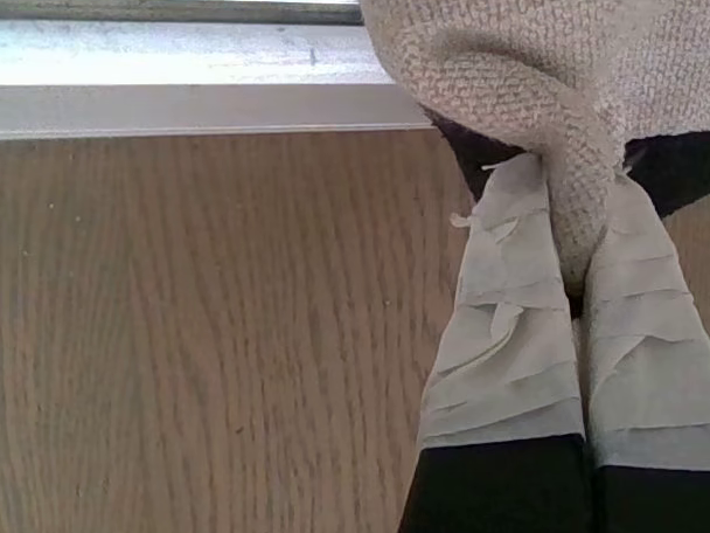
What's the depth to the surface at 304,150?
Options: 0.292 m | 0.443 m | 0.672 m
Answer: 0.292 m
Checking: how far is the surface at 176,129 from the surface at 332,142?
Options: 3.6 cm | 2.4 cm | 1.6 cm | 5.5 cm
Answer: 5.5 cm
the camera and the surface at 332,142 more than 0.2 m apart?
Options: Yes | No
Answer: Yes
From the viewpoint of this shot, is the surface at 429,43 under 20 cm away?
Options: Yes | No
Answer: Yes
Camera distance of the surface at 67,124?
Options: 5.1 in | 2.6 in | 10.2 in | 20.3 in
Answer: 10.2 in
